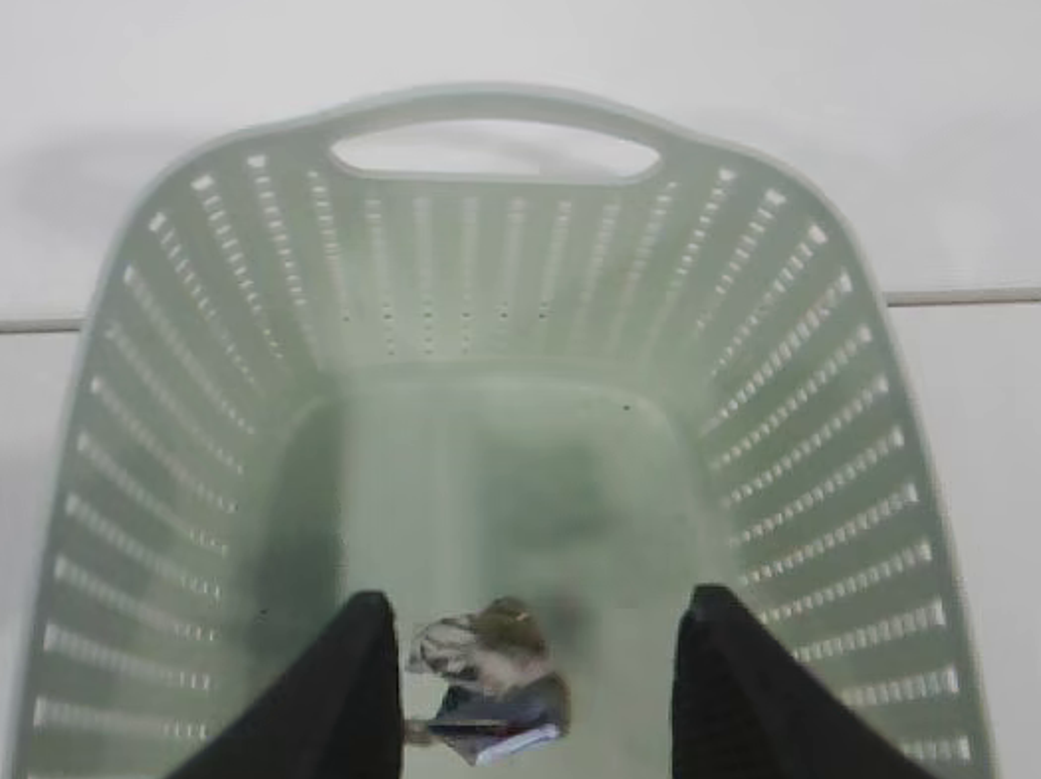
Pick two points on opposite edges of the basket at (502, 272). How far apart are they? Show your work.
Actual size ≈ 15.9 cm
Edge pixels: (61, 450), (954, 579)
Apparent size = √((954 − 61)² + (579 − 450)²) = 902 px
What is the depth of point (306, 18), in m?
0.310
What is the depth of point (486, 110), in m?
0.303
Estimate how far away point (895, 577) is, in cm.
19.1
